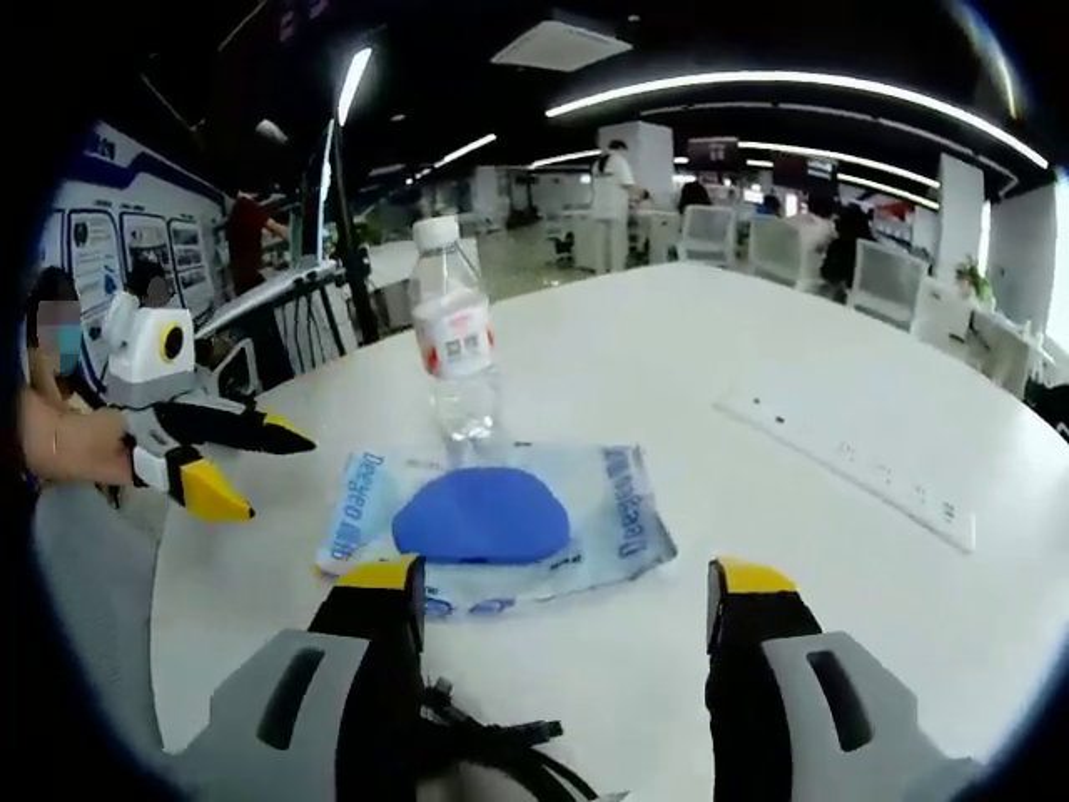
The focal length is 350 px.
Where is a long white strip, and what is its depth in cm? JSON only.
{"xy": [852, 468], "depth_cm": 21.4}
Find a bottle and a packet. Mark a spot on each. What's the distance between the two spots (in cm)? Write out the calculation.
Bottle: at (455, 343), depth ≈ 23.5 cm
Packet: at (615, 520), depth ≈ 19.3 cm
Difference across the image ≈ 15.1 cm
Depth difference = 23.5 - 19.3 = 4.2 cm
Total distance = √(difference across the image² + depth difference²) = √(15.1² + 4.2²) = 15.7 cm
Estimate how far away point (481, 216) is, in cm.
493.2
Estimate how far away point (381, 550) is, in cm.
18.8
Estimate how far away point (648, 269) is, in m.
0.798
